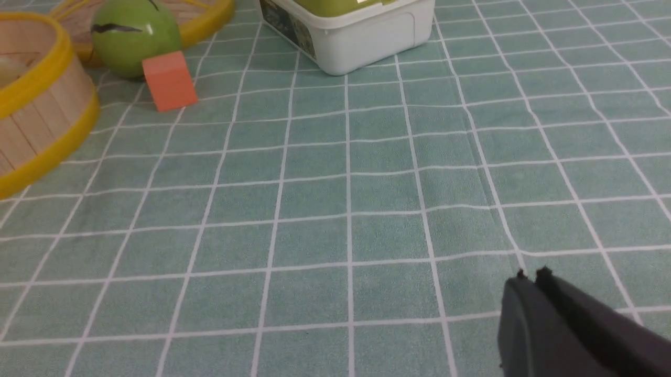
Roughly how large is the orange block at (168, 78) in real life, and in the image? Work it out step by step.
Actual size: about 4.5 cm
Opposite edges: (161, 55), (177, 108)
Size in the image = sqrt((177 - 161)^2 + (108 - 55)^2) = 55 px
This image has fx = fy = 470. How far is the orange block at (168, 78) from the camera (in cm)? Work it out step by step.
Distance from the camera = focal length * actual size / size in the image = 470 * 4.5 / 55 = 38.5 cm
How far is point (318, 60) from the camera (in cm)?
42.4
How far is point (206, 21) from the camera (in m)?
0.512
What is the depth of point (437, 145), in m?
0.343
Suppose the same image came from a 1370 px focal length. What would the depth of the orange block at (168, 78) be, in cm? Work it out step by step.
Distance from the camera = focal length * actual size / size in the image = 1370 * 4.5 / 55 = 112.1 cm
